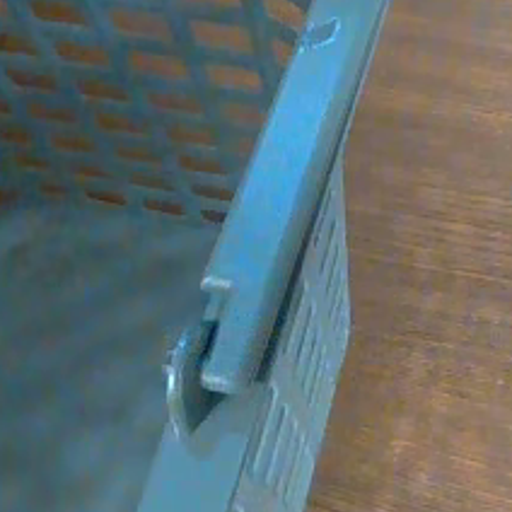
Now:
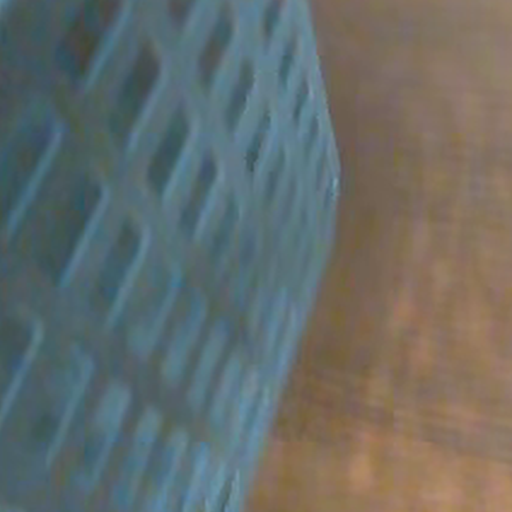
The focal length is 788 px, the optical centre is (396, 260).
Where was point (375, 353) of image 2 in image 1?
[378, 483]
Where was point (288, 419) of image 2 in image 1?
out of view
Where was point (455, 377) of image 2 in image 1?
[452, 509]
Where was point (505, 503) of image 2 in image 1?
out of view
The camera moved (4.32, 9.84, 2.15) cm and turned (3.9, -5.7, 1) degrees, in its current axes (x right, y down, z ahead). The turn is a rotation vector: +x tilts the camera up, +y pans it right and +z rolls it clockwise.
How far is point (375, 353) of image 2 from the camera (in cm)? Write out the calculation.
In image 1: (378, 483)
Lens distortion: small
Without the rotation = (378, 483) rotated by (-3.9, 5.7, -1) degrees = (461, 543)
Disparity in y = 543 - 353 = 190 px
Pixels from centre = 543 - 260 = 283 px
Depth = (focal length * move down - pixels from centre * move ahead) / disparity = (788 * 9.84 - 283 * 2.15) / 190 = (7753.92 - 608.45) / 190 = 7145.47 / 190 = 37.6 cm
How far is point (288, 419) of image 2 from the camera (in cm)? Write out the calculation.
In image 1: out of view, so can't triangulate
Depth ~ 36.7 cm
